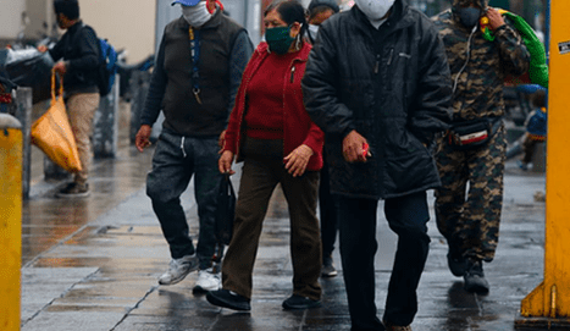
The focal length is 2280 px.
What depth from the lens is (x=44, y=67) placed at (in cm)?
2288

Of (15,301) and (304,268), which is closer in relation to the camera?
(15,301)

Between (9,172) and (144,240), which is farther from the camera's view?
(144,240)

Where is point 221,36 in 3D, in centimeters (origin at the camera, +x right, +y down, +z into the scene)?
(-35, -72, 1269)

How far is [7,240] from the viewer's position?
505 centimetres

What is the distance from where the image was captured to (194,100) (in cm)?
1270

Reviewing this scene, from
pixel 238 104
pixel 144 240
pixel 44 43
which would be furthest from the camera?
pixel 44 43

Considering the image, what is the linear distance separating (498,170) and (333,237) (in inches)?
72.3

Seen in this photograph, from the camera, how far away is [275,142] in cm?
1171

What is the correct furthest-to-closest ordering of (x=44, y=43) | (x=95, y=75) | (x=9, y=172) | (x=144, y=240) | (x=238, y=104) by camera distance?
(x=44, y=43)
(x=95, y=75)
(x=144, y=240)
(x=238, y=104)
(x=9, y=172)

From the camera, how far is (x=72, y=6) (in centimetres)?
2052

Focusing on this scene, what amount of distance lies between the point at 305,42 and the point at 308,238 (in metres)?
1.04

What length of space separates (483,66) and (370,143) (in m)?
3.09

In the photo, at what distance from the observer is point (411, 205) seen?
9.75 m

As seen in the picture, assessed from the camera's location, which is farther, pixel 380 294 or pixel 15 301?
pixel 380 294

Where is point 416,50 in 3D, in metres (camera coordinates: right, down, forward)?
(0.56, -0.49, 9.74)

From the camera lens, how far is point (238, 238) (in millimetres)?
11744

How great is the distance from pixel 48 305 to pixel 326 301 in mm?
1532

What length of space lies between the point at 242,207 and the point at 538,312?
1.76 meters

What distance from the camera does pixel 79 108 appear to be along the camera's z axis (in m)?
21.3

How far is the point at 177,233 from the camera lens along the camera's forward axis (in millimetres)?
12997

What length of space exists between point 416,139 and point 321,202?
4428 millimetres

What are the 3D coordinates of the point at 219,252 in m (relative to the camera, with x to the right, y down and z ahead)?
(-0.39, 0.51, 13.35)
